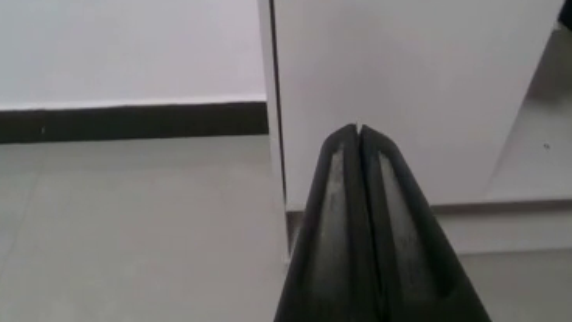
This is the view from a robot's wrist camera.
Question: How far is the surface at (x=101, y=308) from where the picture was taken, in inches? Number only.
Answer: 21.9

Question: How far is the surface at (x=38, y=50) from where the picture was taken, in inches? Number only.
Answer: 23.4

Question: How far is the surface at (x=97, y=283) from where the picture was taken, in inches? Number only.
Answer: 22.5

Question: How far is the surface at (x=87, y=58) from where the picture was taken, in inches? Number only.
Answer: 23.7

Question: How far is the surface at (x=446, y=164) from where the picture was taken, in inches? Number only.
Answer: 17.8

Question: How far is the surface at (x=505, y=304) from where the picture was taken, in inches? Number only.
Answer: 21.6

